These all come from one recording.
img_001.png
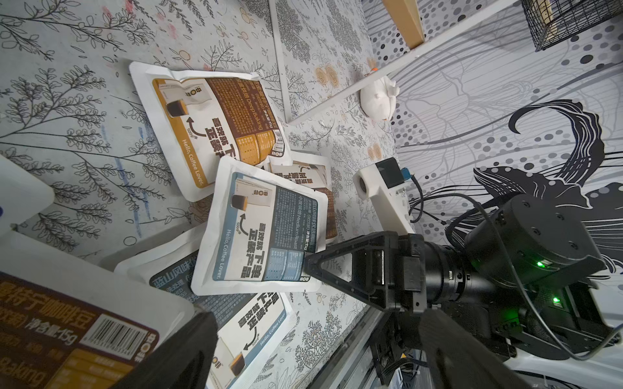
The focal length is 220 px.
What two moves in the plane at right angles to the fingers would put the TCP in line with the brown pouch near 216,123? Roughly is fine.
8 centimeters left / 6 centimeters up
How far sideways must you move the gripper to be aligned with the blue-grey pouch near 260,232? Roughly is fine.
5 centimeters left
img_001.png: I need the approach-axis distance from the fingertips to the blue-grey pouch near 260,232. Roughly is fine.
about 9 centimeters
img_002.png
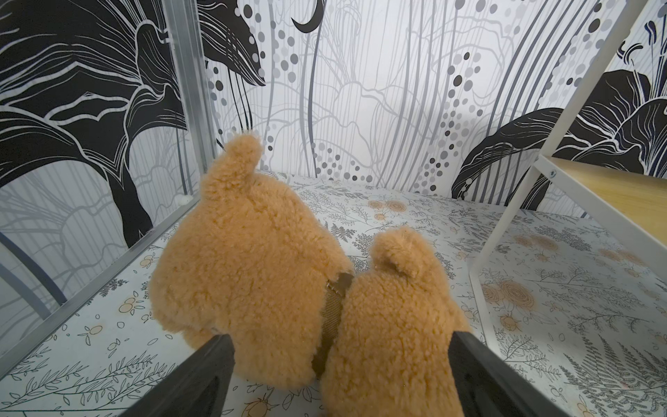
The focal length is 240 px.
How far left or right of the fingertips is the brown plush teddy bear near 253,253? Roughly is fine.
5 centimeters left
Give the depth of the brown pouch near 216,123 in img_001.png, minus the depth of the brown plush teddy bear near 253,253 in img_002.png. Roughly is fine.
3 centimeters
